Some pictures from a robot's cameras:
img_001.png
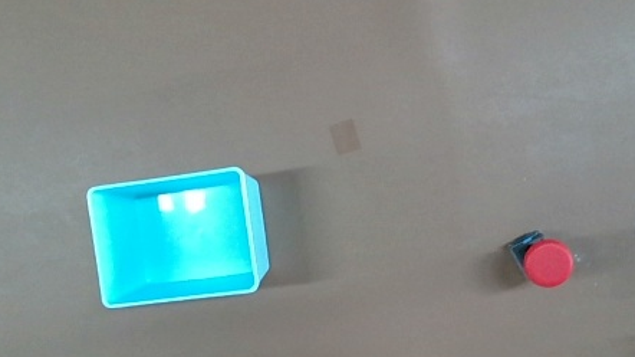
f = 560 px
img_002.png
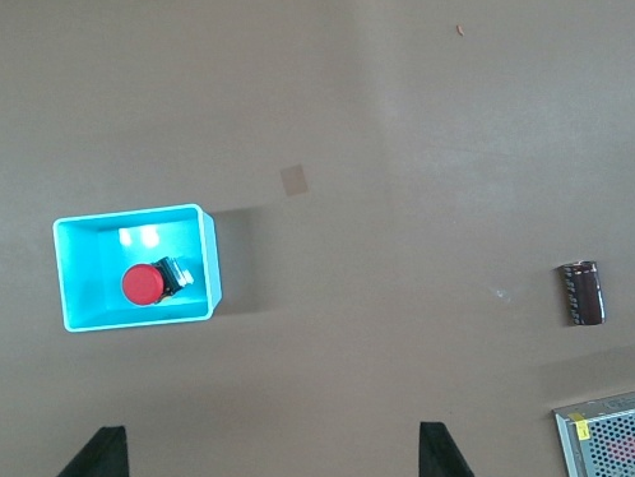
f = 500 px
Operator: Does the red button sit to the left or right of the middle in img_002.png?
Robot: Left.
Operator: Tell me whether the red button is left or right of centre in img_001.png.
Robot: Right.
